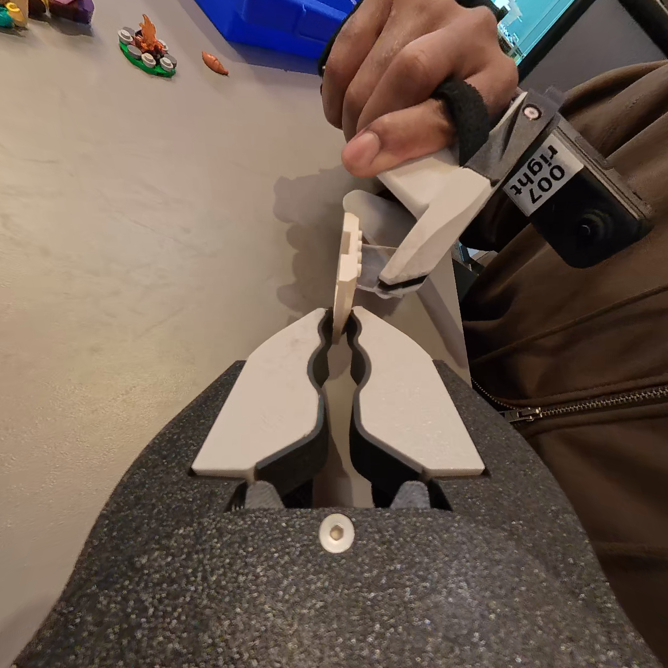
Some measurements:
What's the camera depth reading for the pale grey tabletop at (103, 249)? 5.5 in.
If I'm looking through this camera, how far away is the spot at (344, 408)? 6.9 in.
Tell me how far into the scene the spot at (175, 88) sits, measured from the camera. 8.1 in.
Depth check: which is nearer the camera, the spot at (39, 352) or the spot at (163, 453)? The spot at (163, 453).
